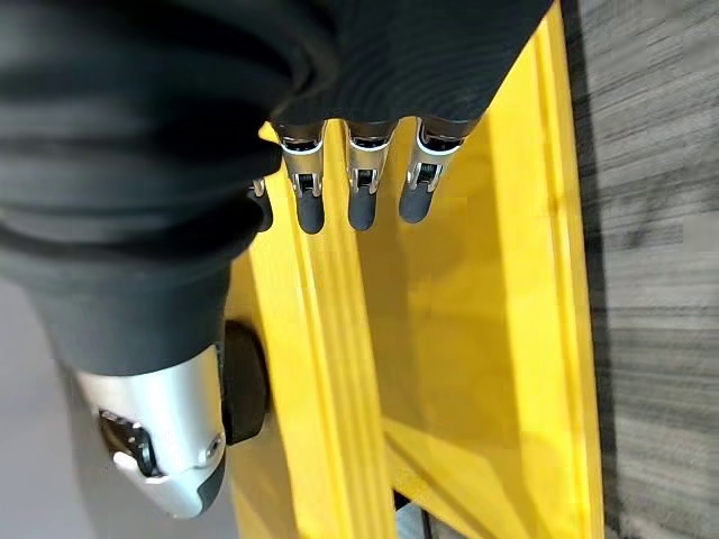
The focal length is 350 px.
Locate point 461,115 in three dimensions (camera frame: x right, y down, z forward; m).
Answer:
(0.031, -0.045, 0.093)

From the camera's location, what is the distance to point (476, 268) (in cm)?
53.0

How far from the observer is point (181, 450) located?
84 mm

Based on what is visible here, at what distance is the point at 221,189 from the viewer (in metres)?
0.06

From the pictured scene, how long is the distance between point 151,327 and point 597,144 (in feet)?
1.89

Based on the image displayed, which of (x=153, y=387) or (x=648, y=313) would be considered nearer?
(x=153, y=387)

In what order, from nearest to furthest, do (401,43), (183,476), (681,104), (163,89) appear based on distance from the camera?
(163,89) < (401,43) < (183,476) < (681,104)

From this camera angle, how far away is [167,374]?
0.07 metres

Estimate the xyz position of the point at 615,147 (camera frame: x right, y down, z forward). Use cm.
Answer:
(34.6, -17.7, 45.1)

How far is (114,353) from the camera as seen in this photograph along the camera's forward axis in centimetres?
6.5

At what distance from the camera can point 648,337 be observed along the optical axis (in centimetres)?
46.1

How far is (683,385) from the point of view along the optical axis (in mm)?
442

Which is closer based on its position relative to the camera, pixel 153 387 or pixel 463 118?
pixel 153 387

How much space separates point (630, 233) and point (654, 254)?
3.7 centimetres

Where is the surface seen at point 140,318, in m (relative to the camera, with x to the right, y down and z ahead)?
(-0.035, 0.005, 0.062)

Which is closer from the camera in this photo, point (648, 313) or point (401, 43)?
point (401, 43)

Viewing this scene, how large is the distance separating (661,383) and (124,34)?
62.6 centimetres

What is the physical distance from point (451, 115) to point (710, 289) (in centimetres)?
50.5

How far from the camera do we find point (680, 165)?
405 mm

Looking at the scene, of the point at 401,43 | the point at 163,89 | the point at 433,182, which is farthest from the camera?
the point at 433,182

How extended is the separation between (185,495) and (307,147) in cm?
11.8

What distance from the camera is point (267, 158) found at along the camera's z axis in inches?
2.38

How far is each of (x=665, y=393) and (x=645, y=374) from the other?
0.099 ft
